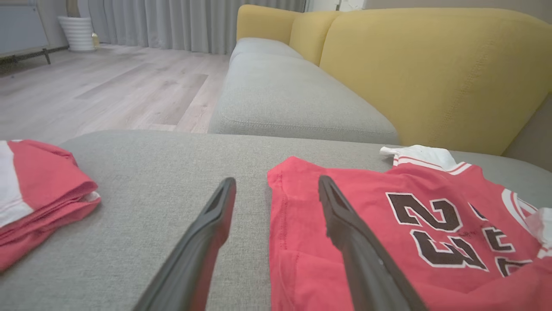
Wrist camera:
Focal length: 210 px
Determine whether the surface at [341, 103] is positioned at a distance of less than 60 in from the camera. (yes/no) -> yes
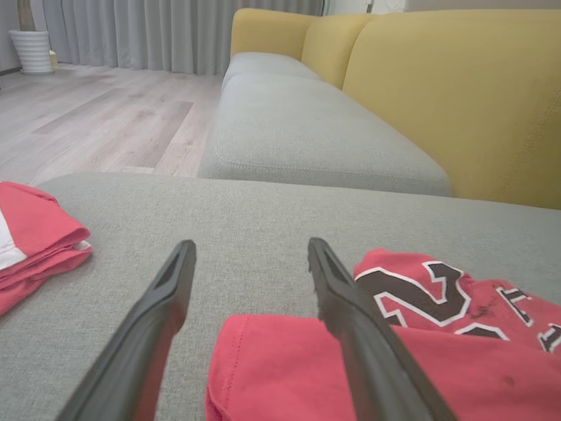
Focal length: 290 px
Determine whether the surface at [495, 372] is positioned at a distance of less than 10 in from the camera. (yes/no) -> yes
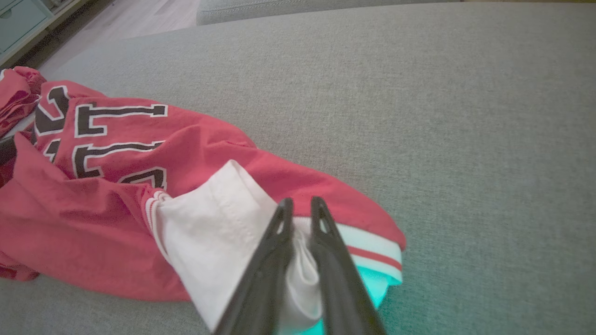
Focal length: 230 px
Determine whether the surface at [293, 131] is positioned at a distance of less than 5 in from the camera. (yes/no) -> no
